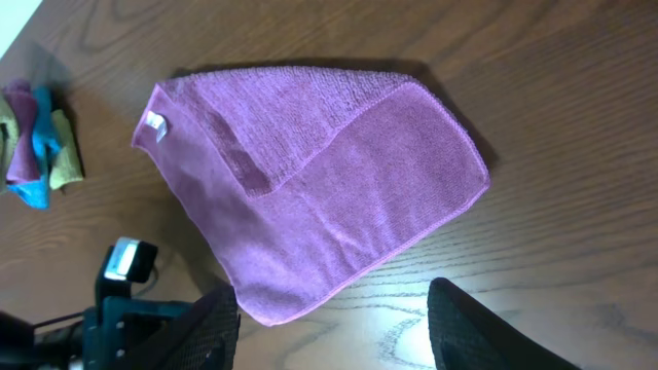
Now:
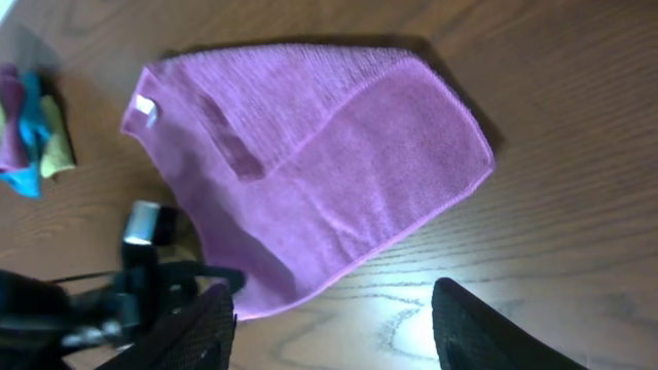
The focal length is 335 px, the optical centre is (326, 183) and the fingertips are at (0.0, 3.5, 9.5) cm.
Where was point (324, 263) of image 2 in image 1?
[327, 275]
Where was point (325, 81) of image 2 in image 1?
[330, 102]
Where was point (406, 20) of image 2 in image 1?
[407, 45]
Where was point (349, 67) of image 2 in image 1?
[353, 89]
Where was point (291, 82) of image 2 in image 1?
[298, 102]
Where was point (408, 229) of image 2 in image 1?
[409, 242]
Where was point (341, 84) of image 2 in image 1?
[346, 105]
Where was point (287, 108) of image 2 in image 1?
[293, 126]
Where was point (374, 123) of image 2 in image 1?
[377, 142]
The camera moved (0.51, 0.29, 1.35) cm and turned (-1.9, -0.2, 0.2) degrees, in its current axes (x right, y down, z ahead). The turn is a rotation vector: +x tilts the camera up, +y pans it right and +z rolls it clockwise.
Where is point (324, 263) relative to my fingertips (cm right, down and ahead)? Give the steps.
Match in image 1: (327, 275)
Lens distortion: small
Without the rotation = (327, 275) rotated by (1.9, 0.2, -0.2) degrees = (328, 263)
Shift in x = 328 - 324 = 4 px, too small to triangulate
Estimated depth ≈ 30.7 cm
Right of the camera = (x - centre x) × depth / focal length = (324 - 326) × 30.7 / 335 = -0.2 cm
Down from the camera = (y - centre y) × depth / focal length = (263 - 183) × 30.7 / 335 = 7.3 cm
Offset = (right, down, depth) - fingertips = (-0.2, 7.3, 30.7) - (0.0, 3.5, 9.5) = (-0.2, 3.8, 21.2) cm
Between the fingers? no
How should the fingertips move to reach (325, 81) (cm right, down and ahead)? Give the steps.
Match in image 1: (330, 102)
Lens distortion: small
Without the rotation = (330, 102) rotated by (1.9, 0.2, -0.2) degrees = (331, 90)
Shift in y = 90 - 81 = 9 px, too small to triangulate
Estimated depth ≈ 25.8 cm
Right of the camera = (x - centre x) × depth / focal length = (325 - 326) × 25.8 / 335 = -0.1 cm
Down from the camera = (y - centre y) × depth / focal length = (81 - 183) × 25.8 / 335 = -7.9 cm
Offset = (right, down, depth) - fingertips = (-0.1, -7.9, 25.8) - (0.0, 3.5, 9.5) = (-0.1, -11.4, 16.3) cm
Between the fingers? no
